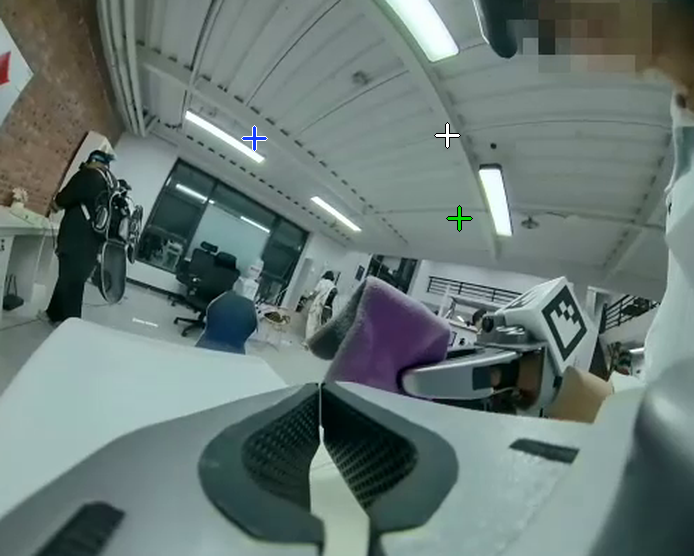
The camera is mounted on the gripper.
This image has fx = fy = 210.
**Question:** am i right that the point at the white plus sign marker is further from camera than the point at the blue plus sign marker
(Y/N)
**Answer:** N

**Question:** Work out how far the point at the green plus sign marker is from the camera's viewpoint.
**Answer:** Approximately 10.4 ft.

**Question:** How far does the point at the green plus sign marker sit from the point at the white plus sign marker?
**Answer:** It comes to 6.0 ft.

